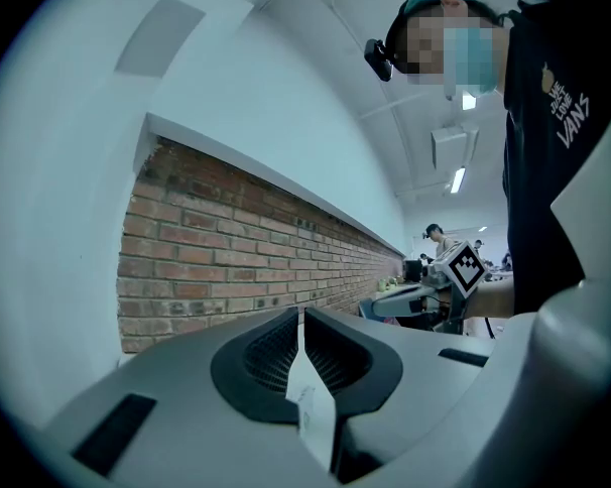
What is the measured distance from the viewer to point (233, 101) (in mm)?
389

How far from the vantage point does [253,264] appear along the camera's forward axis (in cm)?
61.5

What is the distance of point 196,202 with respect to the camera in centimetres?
44.7

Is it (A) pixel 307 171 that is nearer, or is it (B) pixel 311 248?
(A) pixel 307 171

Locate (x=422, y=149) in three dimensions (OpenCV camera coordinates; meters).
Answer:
(2.288, -1.785, 2.231)

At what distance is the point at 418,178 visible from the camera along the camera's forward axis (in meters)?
3.109

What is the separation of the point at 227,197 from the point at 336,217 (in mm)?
861

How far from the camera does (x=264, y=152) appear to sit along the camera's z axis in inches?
19.74

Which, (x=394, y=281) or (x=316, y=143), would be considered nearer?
(x=316, y=143)

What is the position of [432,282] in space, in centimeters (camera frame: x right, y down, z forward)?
(21.1, 6.7, 21.2)

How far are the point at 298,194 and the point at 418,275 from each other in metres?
3.538

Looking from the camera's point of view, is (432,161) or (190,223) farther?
(432,161)

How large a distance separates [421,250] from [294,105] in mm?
5320

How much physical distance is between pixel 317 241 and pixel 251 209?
0.485m

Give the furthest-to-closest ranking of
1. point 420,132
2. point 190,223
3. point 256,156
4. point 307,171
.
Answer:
point 420,132 → point 307,171 → point 256,156 → point 190,223

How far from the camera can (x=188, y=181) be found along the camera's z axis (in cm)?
42.2

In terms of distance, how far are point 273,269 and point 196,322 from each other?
1.257ft

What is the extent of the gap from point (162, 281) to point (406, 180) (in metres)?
4.452

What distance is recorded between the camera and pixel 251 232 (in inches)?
24.32

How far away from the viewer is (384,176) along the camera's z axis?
8.239ft

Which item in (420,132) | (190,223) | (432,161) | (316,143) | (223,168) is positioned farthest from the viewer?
(432,161)

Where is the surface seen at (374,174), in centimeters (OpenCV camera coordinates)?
(93.0, -91.5, 183.4)

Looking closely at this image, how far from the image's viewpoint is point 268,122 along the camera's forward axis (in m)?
0.517
